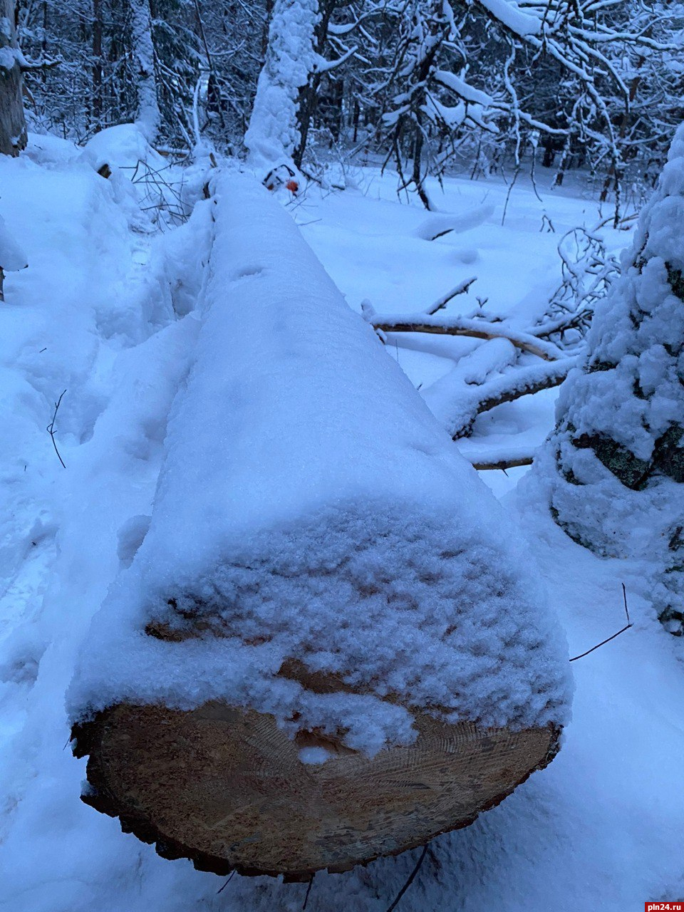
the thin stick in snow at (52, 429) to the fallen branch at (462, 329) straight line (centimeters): 120.4
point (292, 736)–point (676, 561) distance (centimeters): 60.6
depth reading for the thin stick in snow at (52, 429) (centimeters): 148.9
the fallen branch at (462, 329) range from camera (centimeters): 201.9
